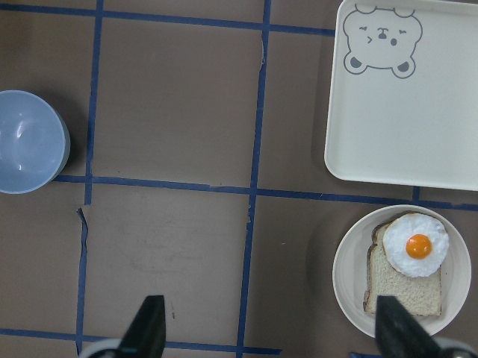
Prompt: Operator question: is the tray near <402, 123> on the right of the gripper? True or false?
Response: true

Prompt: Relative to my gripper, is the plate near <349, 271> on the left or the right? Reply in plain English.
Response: Aligning the TCP with the plate near <349, 271> requires a shift to the right.

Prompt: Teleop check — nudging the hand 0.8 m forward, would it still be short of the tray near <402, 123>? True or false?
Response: false

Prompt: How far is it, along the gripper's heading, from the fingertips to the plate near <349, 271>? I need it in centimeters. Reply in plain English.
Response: Looking down the gripper's axis, the fingertips are behind the plate near <349, 271> by 33.3 cm.

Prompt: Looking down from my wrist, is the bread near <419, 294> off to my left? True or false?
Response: false

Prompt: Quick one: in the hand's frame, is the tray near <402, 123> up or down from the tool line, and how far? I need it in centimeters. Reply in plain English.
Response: The gripper's vertical error to the tray near <402, 123>, expressed in its own frame, is 10.4 cm up.

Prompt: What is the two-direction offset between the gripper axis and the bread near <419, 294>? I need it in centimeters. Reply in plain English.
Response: The sideways and vertical offset from the gripper's axis to the bread near <419, 294> is 24.1 cm right and 14.0 cm down.

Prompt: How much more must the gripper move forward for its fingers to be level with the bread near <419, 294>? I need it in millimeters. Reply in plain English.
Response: Along where the gripper points, the separation between its tips and the bread near <419, 294> is 317 mm.

